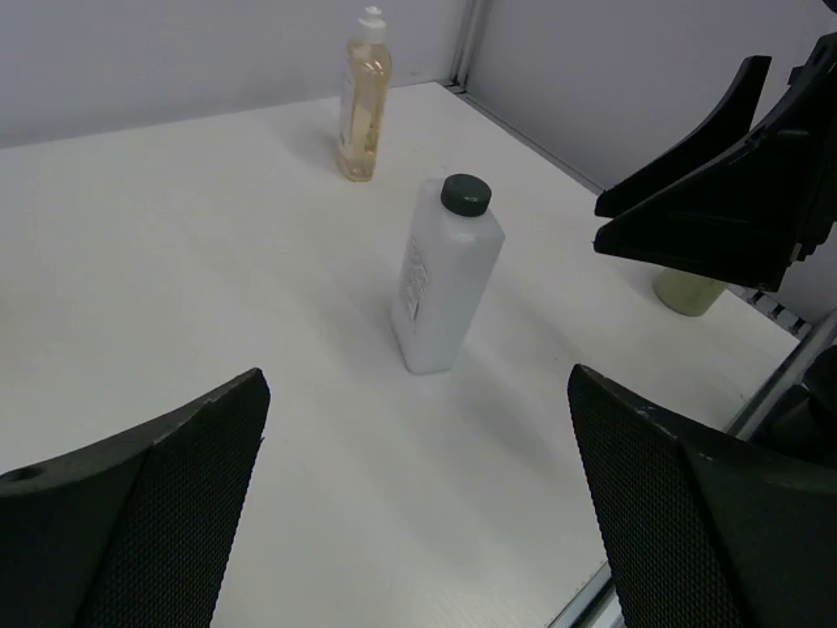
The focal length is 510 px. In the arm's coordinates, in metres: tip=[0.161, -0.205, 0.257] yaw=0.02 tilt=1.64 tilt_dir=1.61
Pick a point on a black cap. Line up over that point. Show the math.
Black cap: at (466, 195)
Spot straight below the gripper: (346, 611)
Error right in the picture ≈ 0.047 m
Error up in the picture ≈ 0.224 m
Picture right, in the arm's axes = (cos(yaw), sin(yaw)) = (cos(0.02), sin(0.02)) = (1.000, 0.020)
Picture up, in the arm's axes = (-sin(yaw), cos(yaw)) = (-0.020, 1.000)
Move = error right × picture right + error up × picture up = 0.047 × (1.000, 0.020) + 0.224 × (-0.020, 1.000) = (0.043, 0.225) m
Target = tip + move = (0.161, -0.205) + (0.043, 0.225) = (0.204, 0.020) m
Distance to move = √(0.043² + 0.225²) = 0.229 m
Lined up to begin with (within 0.02 m)? 0.229 ≥ 0.02, so no
